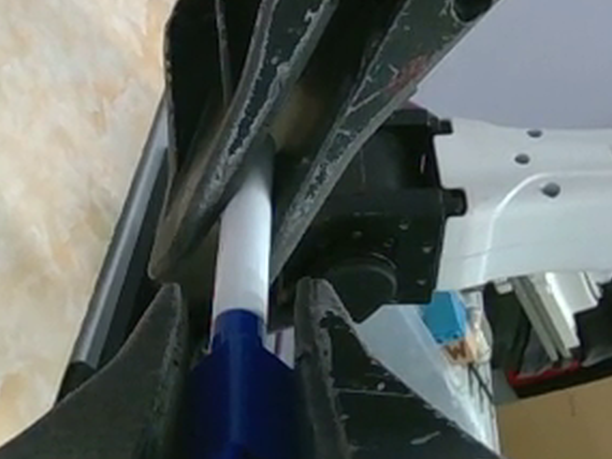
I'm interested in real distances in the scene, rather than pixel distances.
Euclidean pixel [239, 166]–pixel [535, 408] = 394 centimeters
camera depth of pixel [396, 301] = 42 centimeters
3D distance between pixel [454, 262] and pixel [179, 239] = 25 centimeters
farther one between pixel [239, 166] and pixel [535, 408] = Pixel [535, 408]
pixel [505, 324] vs pixel [314, 258] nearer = Pixel [314, 258]
pixel [179, 239] camera depth = 18 centimeters
